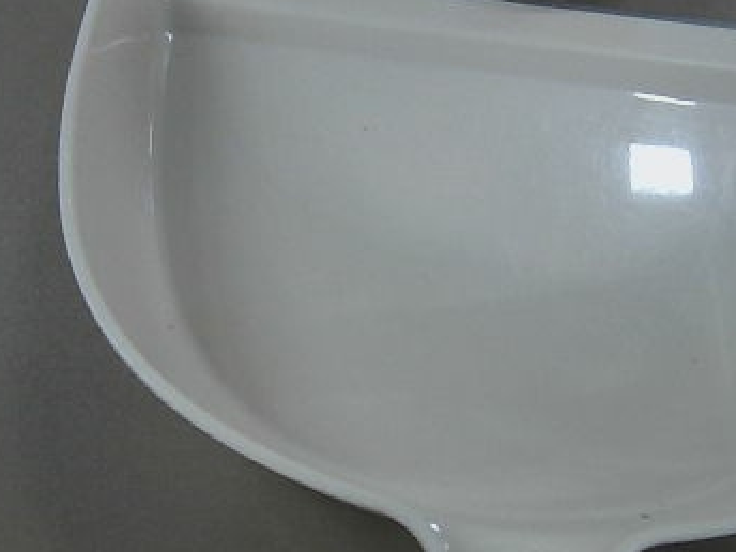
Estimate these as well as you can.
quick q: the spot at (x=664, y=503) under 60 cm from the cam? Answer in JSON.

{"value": true}

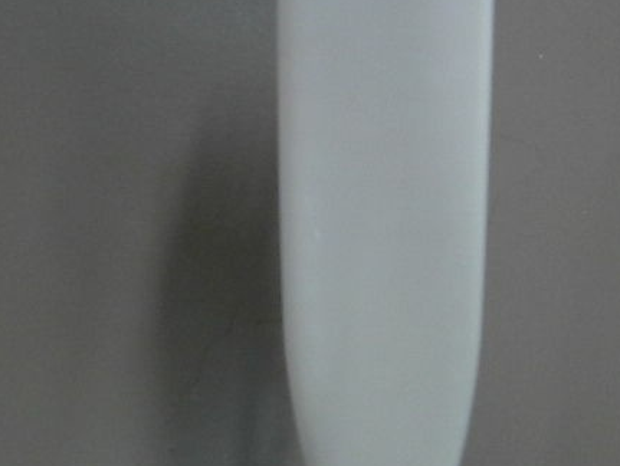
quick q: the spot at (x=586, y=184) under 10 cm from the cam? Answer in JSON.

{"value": false}

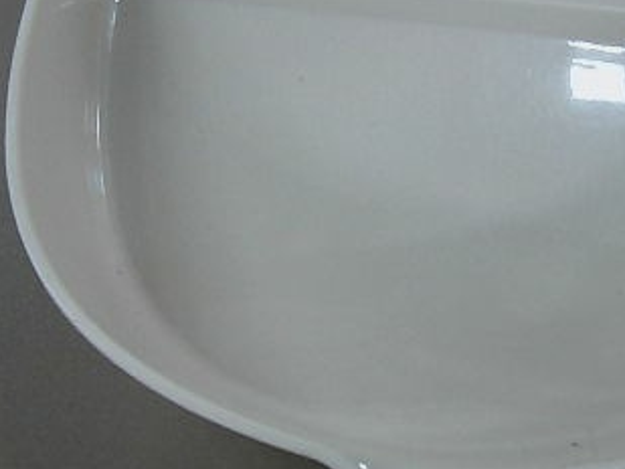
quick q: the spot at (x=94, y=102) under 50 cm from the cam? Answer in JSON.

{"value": true}

